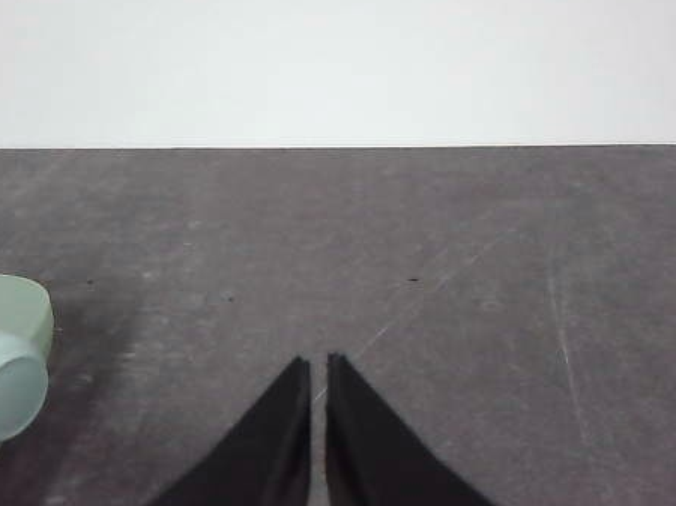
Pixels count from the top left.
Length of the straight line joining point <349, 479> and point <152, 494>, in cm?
About 23.5 centimetres, straight-line.

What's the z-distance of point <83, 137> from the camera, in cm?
It's roughly 72.2 centimetres from the lens.

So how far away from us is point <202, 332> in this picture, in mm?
Estimated at 412 millimetres.

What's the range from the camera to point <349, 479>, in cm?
9.5 centimetres.

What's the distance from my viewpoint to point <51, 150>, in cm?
That's 71.1 centimetres.

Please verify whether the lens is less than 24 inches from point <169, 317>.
yes

